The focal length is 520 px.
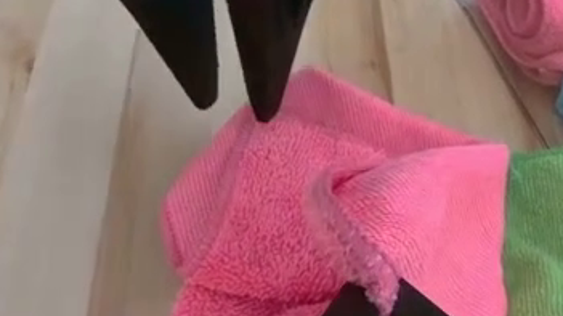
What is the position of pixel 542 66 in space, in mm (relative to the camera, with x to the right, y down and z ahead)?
(143, -50, 277)

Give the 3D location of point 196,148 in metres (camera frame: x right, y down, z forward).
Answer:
(-0.040, -0.004, 0.259)

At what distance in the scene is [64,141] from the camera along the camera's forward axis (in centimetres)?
25.6

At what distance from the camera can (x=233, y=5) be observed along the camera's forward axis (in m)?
0.186

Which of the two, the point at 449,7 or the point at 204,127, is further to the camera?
the point at 449,7

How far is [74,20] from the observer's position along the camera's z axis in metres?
0.297

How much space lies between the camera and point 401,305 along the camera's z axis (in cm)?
8.5

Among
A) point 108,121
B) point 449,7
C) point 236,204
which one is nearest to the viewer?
point 236,204

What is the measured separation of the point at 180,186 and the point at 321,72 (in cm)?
8.4

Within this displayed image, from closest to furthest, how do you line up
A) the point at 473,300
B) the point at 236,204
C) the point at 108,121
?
the point at 473,300
the point at 236,204
the point at 108,121

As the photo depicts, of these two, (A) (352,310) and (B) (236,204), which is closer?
(A) (352,310)

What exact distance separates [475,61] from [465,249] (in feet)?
0.568

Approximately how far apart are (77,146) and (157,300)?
0.086 metres

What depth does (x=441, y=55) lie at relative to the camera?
0.306 meters

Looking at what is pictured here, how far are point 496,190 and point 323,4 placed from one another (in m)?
0.177

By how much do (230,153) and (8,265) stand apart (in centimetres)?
10.1

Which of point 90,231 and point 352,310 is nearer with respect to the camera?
point 352,310

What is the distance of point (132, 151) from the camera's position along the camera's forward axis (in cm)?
25.5

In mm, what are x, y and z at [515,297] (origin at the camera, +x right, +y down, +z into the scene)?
(97, 57, 203)

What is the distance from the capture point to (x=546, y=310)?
19.3 centimetres

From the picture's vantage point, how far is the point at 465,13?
32.7cm

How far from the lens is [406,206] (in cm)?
14.9

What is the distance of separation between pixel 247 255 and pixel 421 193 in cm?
8.4
